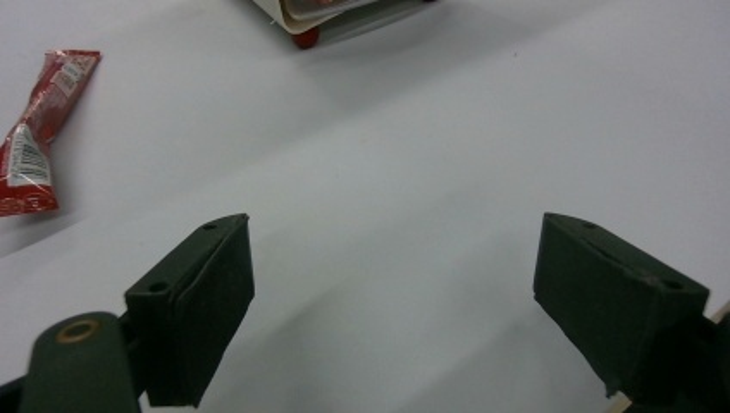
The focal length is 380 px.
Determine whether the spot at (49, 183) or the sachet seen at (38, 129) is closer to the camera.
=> The spot at (49, 183) is closest.
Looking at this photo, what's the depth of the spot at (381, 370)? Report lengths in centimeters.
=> Maybe 10.5 cm.
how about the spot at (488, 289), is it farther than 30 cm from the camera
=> no
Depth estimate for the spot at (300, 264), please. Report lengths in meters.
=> Depth: 0.129 m.
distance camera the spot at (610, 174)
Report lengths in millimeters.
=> About 145 mm from the camera.
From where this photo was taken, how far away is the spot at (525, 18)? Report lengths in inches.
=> The depth is 9.0 in.
